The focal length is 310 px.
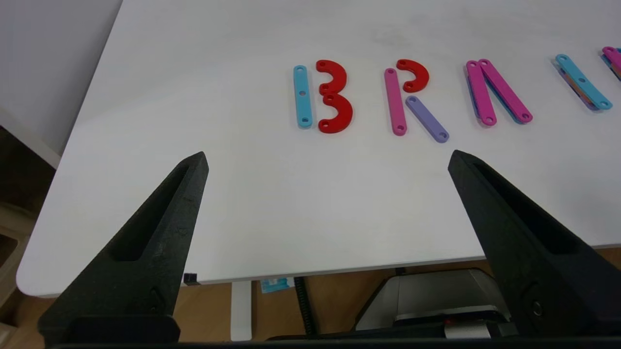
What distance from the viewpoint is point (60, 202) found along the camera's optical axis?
14.52 inches

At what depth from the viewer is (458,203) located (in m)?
0.365

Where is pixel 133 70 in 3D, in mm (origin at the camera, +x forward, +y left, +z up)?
(490, 275, 161)

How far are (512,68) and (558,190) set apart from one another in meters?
0.213

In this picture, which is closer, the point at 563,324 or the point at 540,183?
the point at 563,324

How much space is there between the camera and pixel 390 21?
54.5cm

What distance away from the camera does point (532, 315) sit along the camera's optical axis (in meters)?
0.080

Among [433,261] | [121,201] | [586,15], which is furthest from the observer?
[586,15]

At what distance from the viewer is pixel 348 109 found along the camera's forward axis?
1.414 ft

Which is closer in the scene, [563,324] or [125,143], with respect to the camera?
[563,324]

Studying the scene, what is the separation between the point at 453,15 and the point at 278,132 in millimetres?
395

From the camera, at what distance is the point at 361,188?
0.377 m

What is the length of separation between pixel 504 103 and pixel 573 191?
14.4cm

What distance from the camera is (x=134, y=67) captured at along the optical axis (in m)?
0.492

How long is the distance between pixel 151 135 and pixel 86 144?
86 millimetres

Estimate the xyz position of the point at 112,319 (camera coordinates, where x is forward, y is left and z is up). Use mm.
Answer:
(61, 38, -29)

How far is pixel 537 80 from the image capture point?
46.6cm

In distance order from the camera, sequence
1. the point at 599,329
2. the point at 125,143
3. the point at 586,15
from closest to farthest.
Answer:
the point at 599,329 < the point at 125,143 < the point at 586,15

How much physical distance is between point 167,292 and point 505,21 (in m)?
0.666

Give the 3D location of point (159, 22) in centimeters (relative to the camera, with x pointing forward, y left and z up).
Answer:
(55.5, 26.5, 26.8)

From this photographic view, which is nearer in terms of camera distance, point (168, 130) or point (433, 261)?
point (433, 261)

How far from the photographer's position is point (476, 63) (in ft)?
1.539

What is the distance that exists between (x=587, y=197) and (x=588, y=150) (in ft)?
0.243
